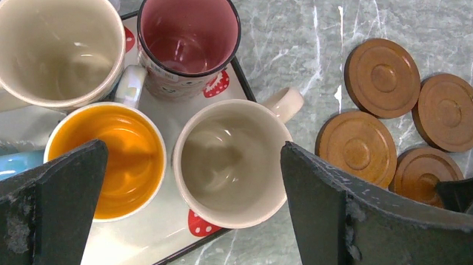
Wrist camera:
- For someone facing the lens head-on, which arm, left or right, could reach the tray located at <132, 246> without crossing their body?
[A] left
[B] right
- B
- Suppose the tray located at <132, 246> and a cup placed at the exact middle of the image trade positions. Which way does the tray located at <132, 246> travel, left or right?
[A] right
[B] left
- A
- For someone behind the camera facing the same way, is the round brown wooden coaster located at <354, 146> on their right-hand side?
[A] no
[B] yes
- B
